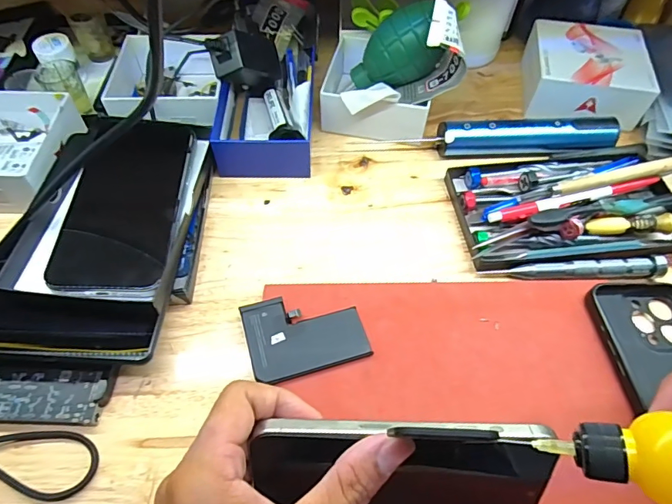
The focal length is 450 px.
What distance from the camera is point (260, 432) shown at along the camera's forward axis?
21.0cm

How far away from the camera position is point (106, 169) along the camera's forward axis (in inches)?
14.08

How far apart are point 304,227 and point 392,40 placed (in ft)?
0.592

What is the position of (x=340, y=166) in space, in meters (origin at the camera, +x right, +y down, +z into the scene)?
(0.004, -0.078, 0.407)

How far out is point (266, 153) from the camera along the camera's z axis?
38.6cm

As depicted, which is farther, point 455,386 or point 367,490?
point 455,386

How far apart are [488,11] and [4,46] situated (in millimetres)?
512

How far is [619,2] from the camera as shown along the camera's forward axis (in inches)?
19.32

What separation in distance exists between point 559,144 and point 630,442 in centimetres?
29.3

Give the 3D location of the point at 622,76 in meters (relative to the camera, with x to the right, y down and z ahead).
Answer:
(0.258, -0.158, 0.415)

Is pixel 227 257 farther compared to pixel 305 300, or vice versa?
pixel 227 257

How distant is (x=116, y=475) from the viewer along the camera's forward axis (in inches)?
10.18

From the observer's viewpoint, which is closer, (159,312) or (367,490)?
(367,490)

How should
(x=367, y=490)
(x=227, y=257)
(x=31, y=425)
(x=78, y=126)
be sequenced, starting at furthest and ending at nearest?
(x=78, y=126) > (x=227, y=257) > (x=31, y=425) > (x=367, y=490)

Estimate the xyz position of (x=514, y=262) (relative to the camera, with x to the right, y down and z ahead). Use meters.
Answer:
(0.134, 0.008, 0.344)

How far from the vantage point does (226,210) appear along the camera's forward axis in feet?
1.228

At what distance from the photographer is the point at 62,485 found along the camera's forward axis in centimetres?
25.3

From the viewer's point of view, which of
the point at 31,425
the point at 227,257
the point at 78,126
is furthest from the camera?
the point at 78,126

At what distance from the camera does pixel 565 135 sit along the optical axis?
0.403 m

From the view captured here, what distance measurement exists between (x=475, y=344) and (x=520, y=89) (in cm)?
30.1

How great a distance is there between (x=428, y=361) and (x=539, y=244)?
13.3 centimetres

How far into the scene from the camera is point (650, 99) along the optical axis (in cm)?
41.0

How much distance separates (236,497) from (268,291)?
0.529 feet
